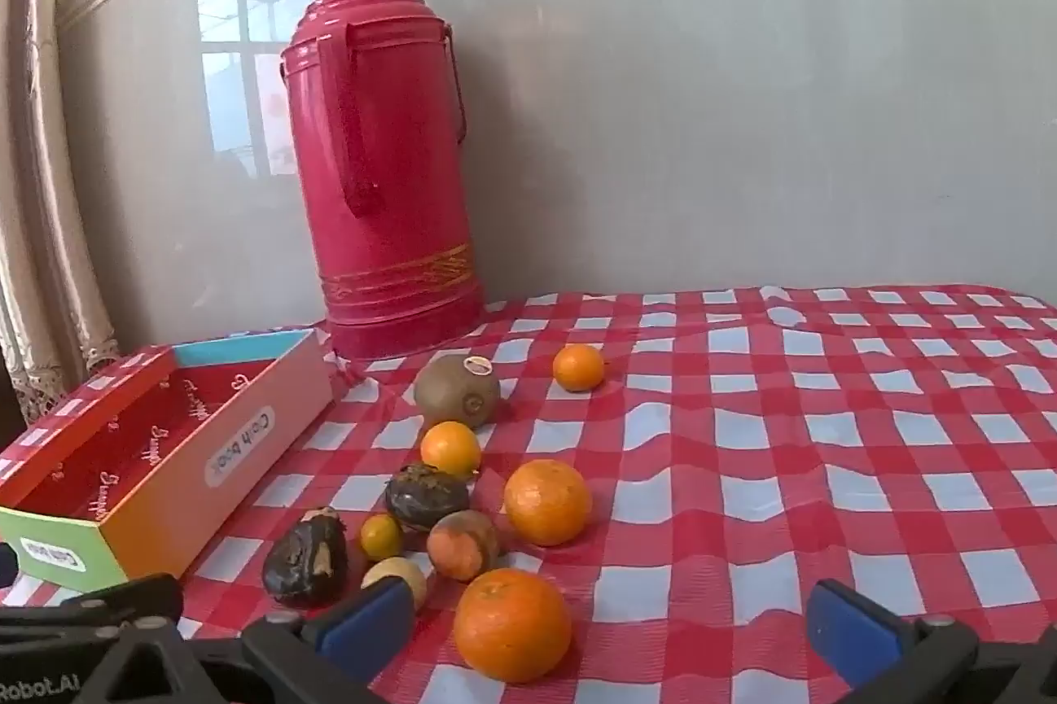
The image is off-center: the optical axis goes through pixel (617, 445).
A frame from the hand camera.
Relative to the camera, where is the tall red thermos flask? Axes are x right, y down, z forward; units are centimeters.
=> -18.6, -26.1, 40.3
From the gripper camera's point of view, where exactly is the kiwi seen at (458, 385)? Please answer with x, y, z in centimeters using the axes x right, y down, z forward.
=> -9.4, -3.4, 36.4
